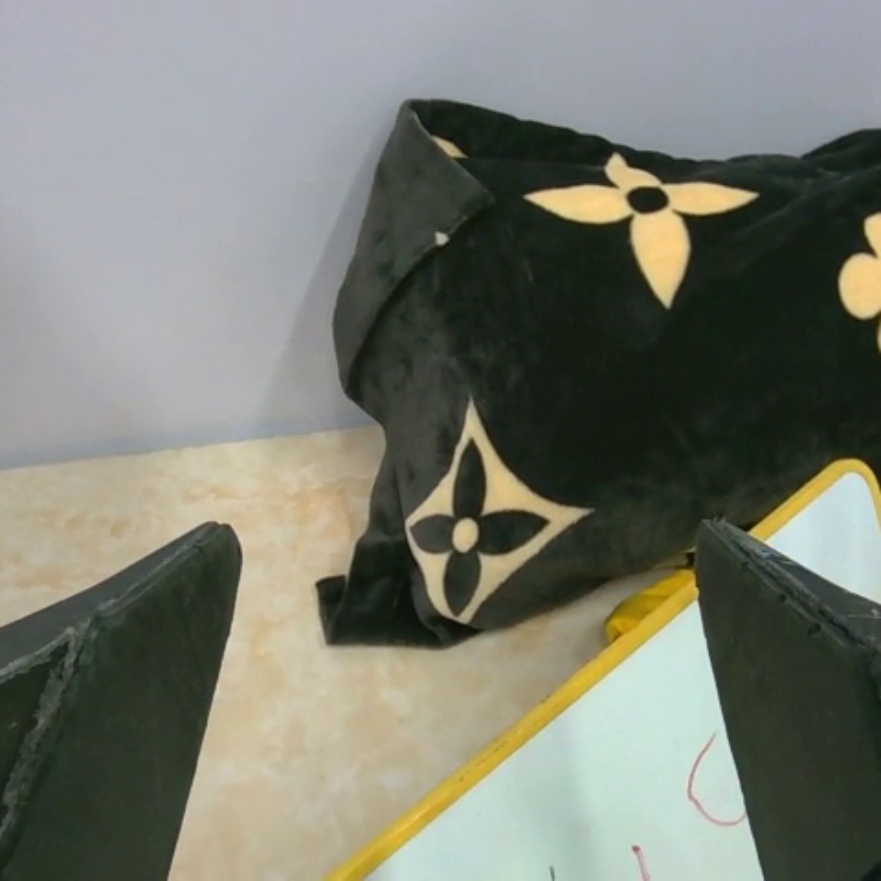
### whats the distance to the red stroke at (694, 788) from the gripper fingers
Close to 0.221 m.

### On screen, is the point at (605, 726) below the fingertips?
Yes.

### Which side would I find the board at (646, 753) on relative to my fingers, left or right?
Right!

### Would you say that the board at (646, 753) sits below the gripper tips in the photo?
Yes.

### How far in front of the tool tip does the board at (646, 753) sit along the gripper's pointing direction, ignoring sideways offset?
Around 0.021 m to go.

